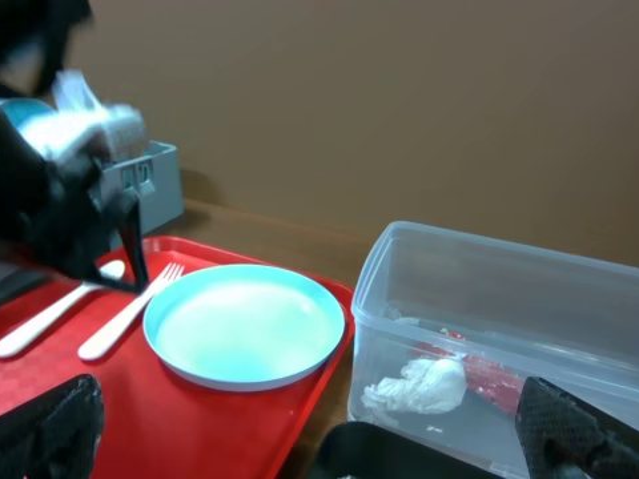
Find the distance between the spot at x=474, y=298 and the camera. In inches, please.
16.8 in
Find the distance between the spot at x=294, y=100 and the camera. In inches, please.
23.2 in
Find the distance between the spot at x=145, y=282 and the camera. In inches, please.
11.7 in
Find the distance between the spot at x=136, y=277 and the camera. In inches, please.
11.4 in
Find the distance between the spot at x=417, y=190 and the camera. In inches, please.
22.9 in
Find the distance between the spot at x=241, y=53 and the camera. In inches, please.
23.2 in
